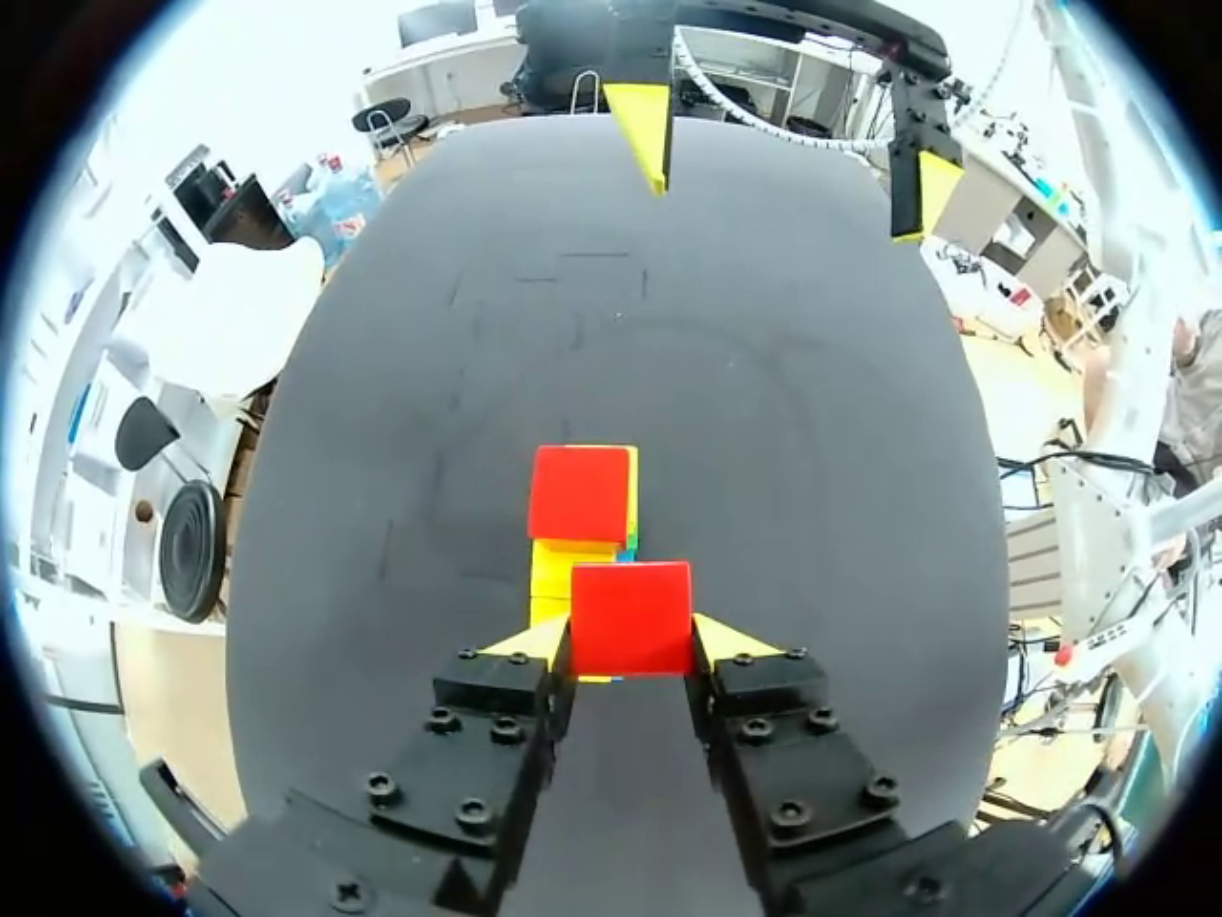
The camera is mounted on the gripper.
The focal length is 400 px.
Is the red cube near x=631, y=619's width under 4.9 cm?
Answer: Yes
